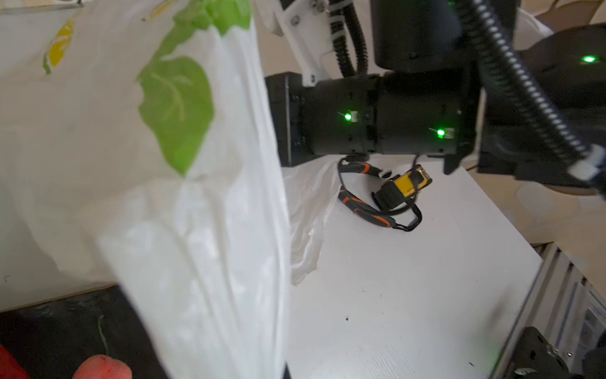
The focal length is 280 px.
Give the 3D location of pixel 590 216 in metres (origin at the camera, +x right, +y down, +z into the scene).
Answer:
(0.489, 0.045, 0.553)

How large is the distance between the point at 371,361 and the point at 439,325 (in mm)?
121

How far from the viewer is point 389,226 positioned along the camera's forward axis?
0.413m

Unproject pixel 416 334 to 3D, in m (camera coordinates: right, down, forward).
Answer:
(0.139, 0.171, 0.368)

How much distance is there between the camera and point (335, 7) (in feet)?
0.685

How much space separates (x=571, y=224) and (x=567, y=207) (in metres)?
0.032

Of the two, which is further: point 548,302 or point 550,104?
point 548,302

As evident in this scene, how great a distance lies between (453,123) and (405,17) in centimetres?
6.3

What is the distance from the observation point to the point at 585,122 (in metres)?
0.143

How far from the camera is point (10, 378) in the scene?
16.0 cm

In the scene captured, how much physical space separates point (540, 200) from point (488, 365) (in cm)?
33.9

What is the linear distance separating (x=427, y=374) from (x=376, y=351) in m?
0.072

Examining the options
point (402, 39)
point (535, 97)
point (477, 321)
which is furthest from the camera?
point (477, 321)

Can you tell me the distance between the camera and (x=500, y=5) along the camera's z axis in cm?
14.8

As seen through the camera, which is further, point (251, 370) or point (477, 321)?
point (477, 321)

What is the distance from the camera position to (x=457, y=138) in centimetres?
18.2

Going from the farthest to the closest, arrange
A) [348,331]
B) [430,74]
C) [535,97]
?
1. [348,331]
2. [430,74]
3. [535,97]

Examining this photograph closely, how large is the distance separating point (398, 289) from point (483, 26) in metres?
0.320

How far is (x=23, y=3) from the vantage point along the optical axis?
34.2 cm

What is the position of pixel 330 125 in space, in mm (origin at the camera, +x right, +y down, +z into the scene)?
(19, -44, 211)

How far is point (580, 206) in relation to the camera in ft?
1.823

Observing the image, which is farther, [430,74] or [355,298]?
[355,298]

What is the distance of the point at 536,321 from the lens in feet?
1.556
